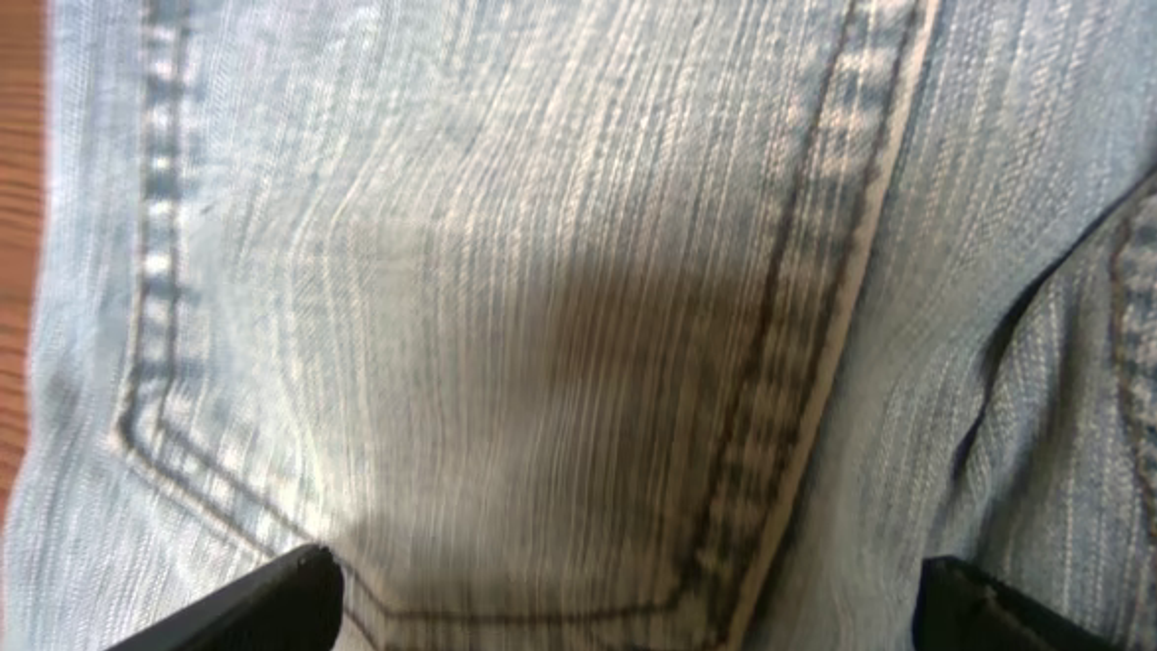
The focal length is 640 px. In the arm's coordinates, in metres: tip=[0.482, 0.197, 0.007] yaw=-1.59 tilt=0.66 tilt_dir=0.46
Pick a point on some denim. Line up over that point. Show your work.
Denim: pixel (659, 312)
Where the gripper would land: (670, 556)
Error right in the picture ≈ -0.002 m
Error up in the picture ≈ 0.045 m
Picture right, in the arm's axes = (cos(yaw), sin(yaw)) = (cos(-1.59), sin(-1.59)) = (-0.019, -1.000)
Picture up, in the arm's axes = (-sin(yaw), cos(yaw)) = (1.000, -0.019)
Move = error right * picture right + error up * picture up = -0.002 * (-0.019, -1.000) + 0.045 * (1.000, -0.019) = (0.045, 0.001) m
Goal = tip + move = (0.482, 0.197) + (0.045, 0.001) = (0.527, 0.198) m
Length of the move = sqrt(0.045^2 + 0.001^2) = 0.045 m
Lined up before moving (within 0.02 m)? 0.045 >= 0.02, so no
